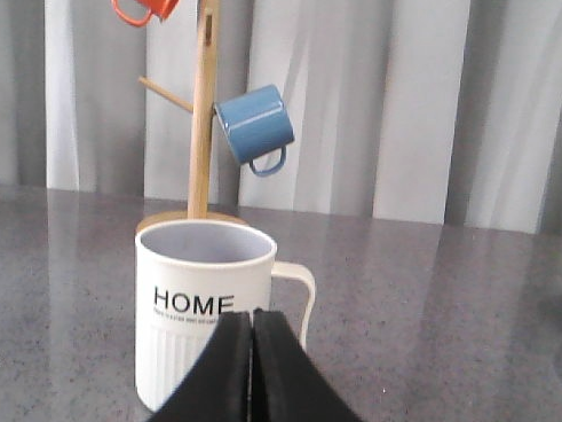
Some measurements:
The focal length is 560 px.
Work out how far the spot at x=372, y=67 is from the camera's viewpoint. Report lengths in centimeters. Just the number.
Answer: 72.9
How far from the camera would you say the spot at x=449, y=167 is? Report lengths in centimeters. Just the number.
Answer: 73.8
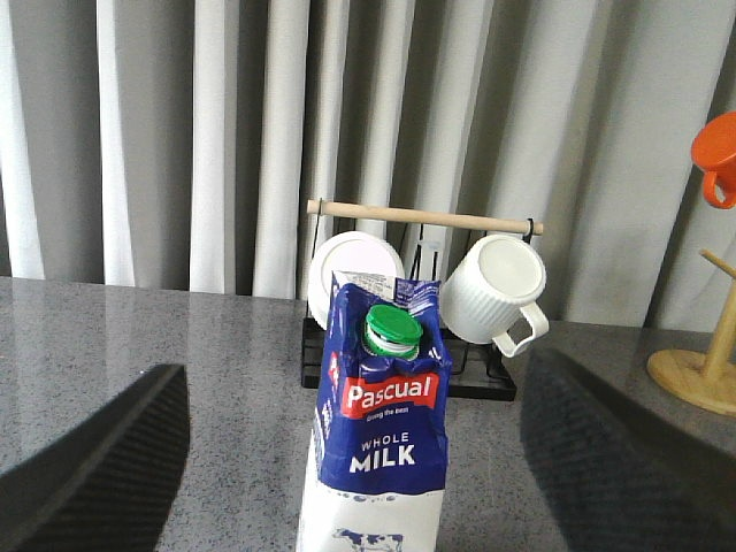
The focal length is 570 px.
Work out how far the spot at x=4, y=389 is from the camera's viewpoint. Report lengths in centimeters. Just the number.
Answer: 50.5
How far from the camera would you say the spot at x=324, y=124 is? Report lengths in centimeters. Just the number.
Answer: 66.6
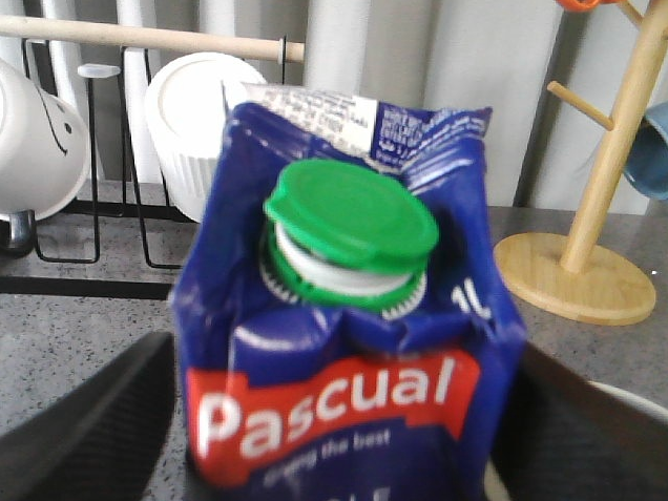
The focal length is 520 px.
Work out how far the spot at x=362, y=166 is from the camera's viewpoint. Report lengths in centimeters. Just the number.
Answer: 11.1
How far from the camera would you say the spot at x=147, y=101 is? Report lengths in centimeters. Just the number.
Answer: 29.7
